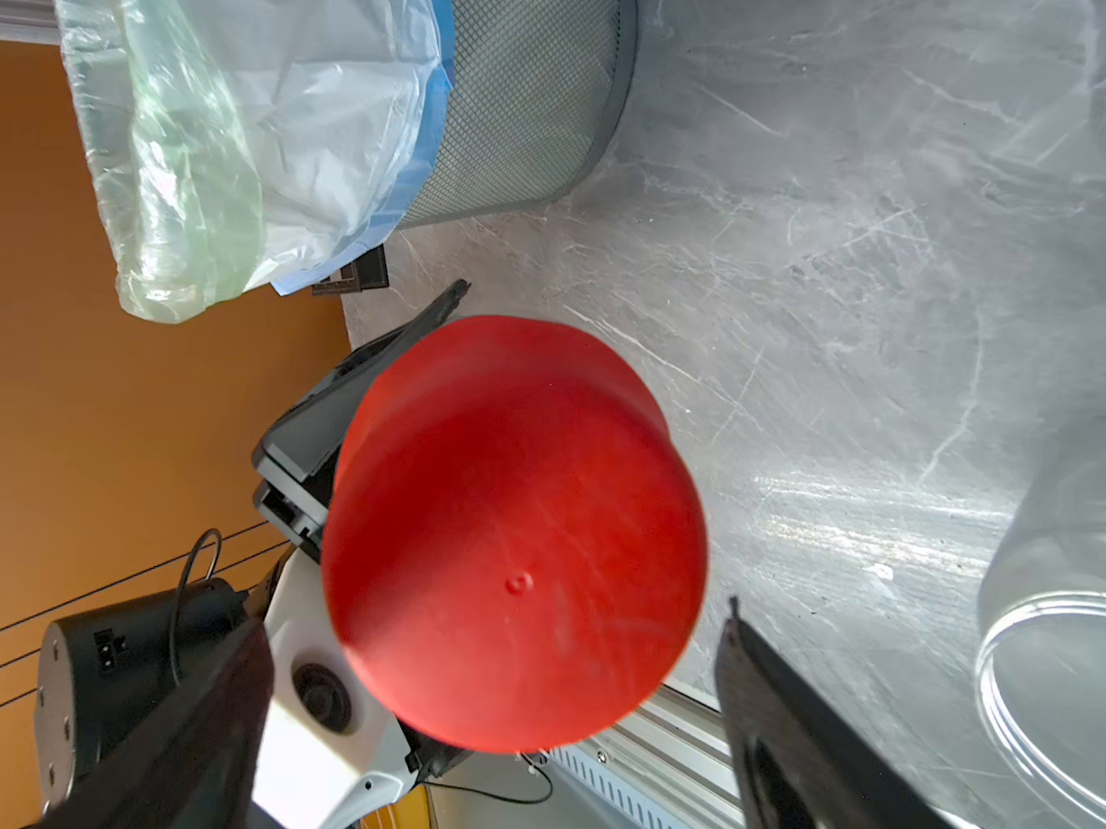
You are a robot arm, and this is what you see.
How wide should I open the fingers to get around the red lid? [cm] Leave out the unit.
6.2
